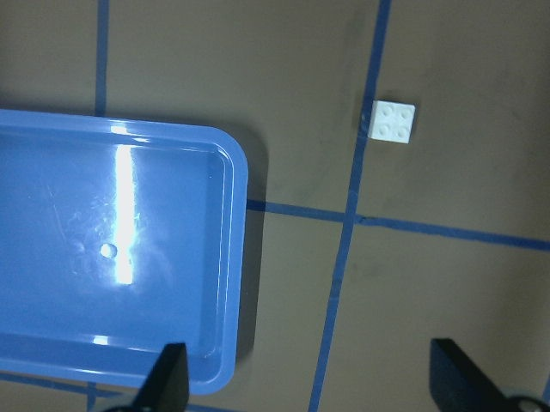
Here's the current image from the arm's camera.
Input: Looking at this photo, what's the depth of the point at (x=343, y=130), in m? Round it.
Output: ~0.37 meters
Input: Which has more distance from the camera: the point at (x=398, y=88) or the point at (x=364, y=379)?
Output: The point at (x=364, y=379)
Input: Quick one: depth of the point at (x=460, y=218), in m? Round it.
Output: ~0.38 meters
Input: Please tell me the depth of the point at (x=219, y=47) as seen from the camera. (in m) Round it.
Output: ~0.36 meters
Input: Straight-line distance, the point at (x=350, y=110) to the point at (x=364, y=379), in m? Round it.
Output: ~0.28 meters
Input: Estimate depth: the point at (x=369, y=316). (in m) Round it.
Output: ~0.41 meters
